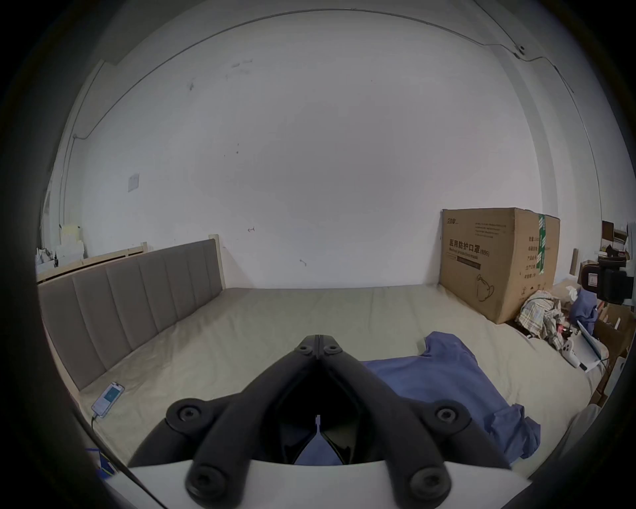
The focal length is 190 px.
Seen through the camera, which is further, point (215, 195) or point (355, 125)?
point (215, 195)

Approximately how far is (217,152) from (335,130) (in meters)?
0.82

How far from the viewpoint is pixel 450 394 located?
0.30 m

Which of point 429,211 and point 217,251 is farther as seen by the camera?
point 217,251

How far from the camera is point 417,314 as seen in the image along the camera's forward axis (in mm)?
739

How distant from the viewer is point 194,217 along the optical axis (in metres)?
1.17

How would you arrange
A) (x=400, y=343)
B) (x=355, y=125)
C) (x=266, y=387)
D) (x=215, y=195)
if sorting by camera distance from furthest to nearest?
(x=215, y=195) → (x=355, y=125) → (x=400, y=343) → (x=266, y=387)

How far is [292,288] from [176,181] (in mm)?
1239

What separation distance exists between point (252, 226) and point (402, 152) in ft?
3.53

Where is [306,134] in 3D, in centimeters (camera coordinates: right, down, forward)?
(-7.5, -76.0, 102.0)

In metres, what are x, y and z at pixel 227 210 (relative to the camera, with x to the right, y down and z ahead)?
(-0.614, -0.302, 1.146)

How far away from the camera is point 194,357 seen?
488 mm

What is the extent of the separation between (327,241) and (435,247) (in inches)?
28.30

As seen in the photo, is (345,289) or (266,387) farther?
(345,289)

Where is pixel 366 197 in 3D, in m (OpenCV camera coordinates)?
(0.286, -0.347, 1.069)

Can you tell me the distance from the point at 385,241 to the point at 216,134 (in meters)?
1.40

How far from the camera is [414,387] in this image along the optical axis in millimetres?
359

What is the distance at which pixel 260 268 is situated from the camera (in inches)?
47.26

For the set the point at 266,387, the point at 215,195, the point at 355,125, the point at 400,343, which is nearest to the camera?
the point at 266,387

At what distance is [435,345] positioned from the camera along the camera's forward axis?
1.516 feet

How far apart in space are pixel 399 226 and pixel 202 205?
4.410 feet

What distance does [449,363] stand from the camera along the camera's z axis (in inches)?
15.61

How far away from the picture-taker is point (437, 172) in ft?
3.26
